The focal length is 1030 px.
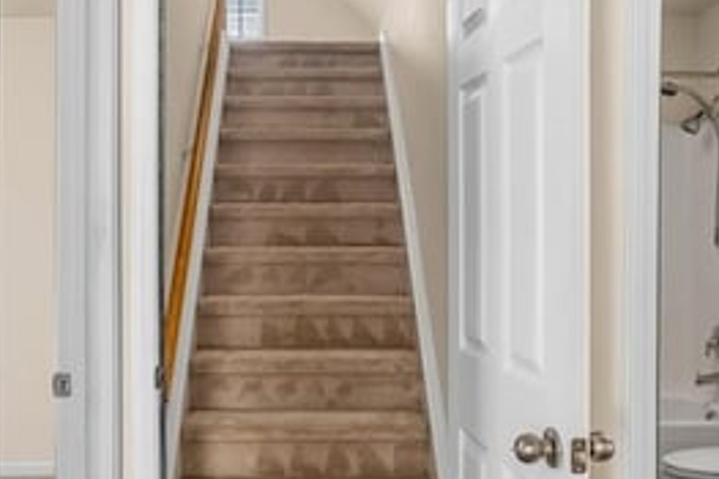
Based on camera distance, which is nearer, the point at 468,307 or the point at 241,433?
the point at 468,307

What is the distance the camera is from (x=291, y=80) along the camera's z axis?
6.01 m

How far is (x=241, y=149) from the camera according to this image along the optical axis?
5.34 m

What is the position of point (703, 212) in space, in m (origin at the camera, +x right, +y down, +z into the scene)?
(1.69, -0.13, 5.21)

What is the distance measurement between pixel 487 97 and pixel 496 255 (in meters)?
0.34

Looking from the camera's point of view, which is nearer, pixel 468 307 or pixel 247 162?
pixel 468 307

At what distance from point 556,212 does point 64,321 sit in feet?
4.24

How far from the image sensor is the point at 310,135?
5.41 meters

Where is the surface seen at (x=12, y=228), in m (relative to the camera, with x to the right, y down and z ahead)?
(-2.03, -0.06, 5.95)

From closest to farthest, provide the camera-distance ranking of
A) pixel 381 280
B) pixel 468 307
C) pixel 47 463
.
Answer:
pixel 468 307, pixel 381 280, pixel 47 463

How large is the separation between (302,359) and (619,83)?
225 cm

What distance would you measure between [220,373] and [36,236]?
2477 mm

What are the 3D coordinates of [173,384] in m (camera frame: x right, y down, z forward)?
(-0.66, 0.51, 3.58)

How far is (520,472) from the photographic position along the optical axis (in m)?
1.96

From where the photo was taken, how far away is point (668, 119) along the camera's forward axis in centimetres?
541

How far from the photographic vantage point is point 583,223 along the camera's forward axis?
1687 millimetres

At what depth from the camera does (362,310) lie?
4.24m

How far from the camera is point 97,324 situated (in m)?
2.45

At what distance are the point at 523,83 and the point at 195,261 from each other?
2573 millimetres

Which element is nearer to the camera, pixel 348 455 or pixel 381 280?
pixel 348 455

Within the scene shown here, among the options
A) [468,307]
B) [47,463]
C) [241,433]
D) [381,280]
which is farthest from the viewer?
[47,463]

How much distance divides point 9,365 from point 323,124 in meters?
2.24

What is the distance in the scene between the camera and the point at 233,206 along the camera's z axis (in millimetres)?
4828
